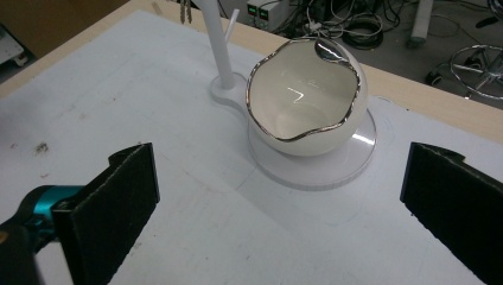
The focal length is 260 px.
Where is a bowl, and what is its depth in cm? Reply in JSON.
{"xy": [306, 88], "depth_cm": 33.9}
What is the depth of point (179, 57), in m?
0.470
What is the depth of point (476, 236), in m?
0.067
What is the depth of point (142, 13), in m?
0.575
